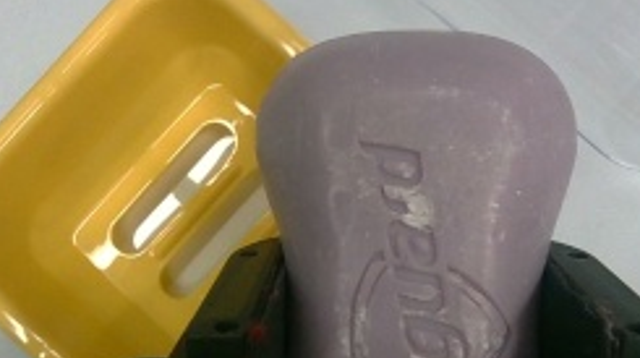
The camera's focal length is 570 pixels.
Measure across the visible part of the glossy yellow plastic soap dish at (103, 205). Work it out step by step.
True size ≈ 9.0 cm
Opposite edges: (0, 328), (282, 22)
Size in pixels = √((282 − 0)² + (328 − 22)²) = 416 px
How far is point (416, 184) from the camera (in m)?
0.068
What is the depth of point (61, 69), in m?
0.122
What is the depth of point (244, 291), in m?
0.078
